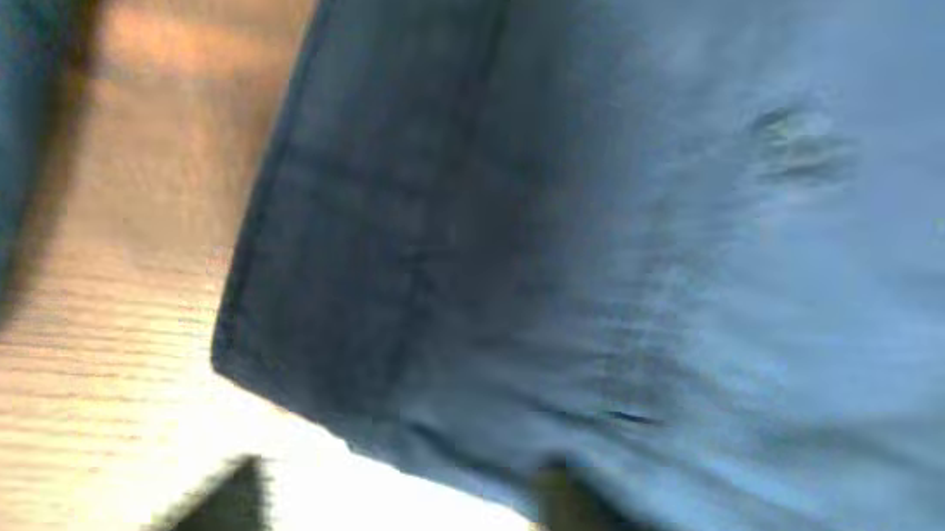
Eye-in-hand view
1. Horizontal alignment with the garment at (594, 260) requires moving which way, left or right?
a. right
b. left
a. right
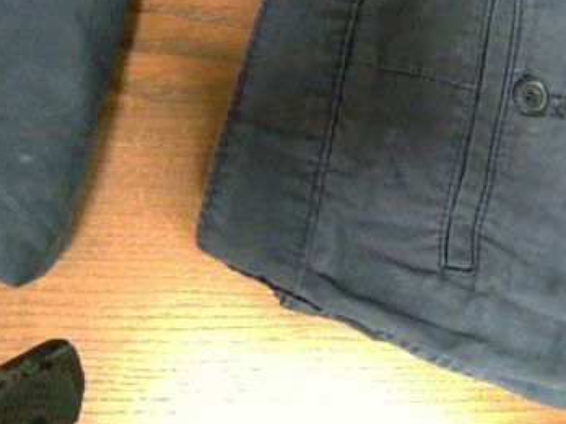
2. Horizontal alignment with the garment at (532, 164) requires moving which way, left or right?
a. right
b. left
a. right
